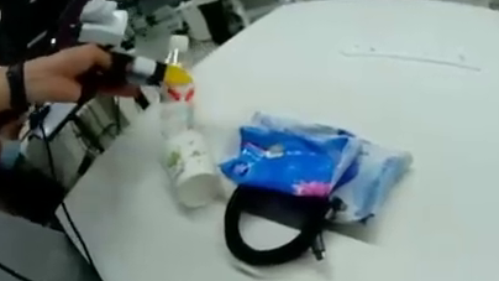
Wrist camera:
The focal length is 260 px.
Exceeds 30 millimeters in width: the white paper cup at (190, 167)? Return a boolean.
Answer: true
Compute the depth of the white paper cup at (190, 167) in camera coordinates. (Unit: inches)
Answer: 11.8 inches
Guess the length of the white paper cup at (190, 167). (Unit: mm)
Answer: 97 millimeters
